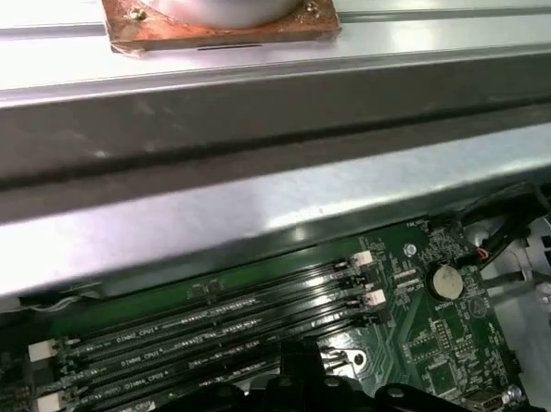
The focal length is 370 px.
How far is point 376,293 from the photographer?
0.183 meters

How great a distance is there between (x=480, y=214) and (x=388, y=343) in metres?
0.122

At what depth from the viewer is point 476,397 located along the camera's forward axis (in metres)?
0.195

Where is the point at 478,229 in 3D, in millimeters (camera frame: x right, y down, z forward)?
(140, 16, 251)

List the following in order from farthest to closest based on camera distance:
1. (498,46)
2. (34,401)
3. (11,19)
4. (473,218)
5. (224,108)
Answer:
(498,46)
(473,218)
(11,19)
(34,401)
(224,108)

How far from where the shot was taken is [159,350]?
0.167 meters

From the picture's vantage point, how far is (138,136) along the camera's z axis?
38 mm

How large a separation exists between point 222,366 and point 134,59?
0.185m

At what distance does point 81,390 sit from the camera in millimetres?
151

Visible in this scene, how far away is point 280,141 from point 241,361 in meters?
0.156

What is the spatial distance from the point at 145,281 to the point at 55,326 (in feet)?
0.138

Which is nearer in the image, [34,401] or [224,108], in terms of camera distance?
[224,108]

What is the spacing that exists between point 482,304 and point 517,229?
0.210ft

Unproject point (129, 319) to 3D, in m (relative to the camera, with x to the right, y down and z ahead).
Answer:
(-0.067, 0.052, 0.168)

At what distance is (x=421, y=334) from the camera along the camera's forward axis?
20.3cm

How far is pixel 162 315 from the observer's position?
0.561 feet

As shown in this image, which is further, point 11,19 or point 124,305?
point 11,19

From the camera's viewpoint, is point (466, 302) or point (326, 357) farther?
point (466, 302)

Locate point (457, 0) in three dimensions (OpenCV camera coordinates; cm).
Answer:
(15.4, -17.5, 31.0)

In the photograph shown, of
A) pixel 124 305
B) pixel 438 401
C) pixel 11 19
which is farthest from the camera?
pixel 11 19

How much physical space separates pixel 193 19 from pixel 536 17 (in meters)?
0.307

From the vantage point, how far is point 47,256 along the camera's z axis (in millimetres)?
35

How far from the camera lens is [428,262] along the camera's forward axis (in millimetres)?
217
